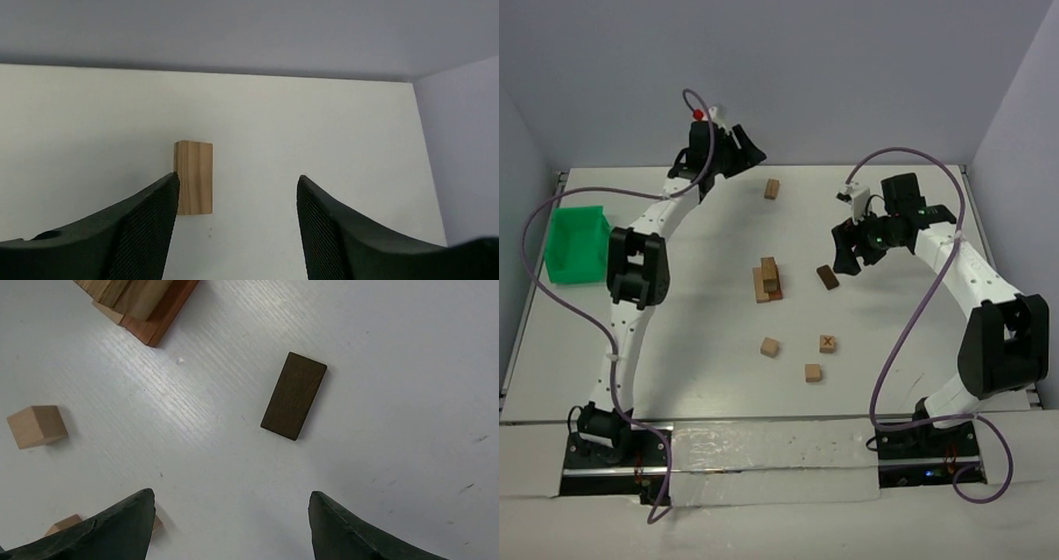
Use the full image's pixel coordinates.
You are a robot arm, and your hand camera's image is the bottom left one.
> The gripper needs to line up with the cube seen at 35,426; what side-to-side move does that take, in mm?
About 172 mm left.
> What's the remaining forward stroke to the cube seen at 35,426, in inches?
Approx. 4.8 in.
